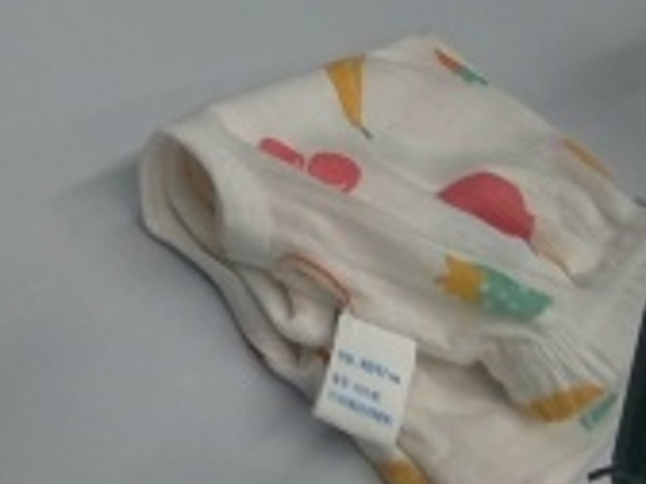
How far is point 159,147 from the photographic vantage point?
221 mm

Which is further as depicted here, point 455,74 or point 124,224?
point 455,74

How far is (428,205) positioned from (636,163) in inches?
5.20

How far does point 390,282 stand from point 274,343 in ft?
0.106

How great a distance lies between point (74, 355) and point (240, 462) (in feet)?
0.152

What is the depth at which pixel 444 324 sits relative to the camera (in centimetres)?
21.9

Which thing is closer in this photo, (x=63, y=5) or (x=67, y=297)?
(x=67, y=297)

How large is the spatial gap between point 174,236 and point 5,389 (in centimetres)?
6.8

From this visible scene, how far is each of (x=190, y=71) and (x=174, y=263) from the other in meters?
0.091

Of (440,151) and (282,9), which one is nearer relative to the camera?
(440,151)

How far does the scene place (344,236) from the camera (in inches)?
8.37

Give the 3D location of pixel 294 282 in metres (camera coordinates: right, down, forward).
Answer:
(-0.008, 0.010, 0.215)

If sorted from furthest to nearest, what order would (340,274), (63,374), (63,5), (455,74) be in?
(455,74) → (63,5) → (340,274) → (63,374)

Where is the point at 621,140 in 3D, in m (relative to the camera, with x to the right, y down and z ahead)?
(0.113, -0.039, 0.360)

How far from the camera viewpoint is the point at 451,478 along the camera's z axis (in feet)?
0.671

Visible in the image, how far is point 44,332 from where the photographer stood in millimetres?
193

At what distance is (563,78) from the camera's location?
1.245ft

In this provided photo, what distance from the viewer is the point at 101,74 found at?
0.885 ft

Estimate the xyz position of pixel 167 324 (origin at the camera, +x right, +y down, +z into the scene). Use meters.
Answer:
(-0.040, 0.021, 0.210)

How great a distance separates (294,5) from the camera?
0.347 metres

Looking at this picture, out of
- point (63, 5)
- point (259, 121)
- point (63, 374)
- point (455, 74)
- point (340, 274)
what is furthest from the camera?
point (455, 74)

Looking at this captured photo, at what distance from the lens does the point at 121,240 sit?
0.732 ft

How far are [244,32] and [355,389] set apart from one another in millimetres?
169
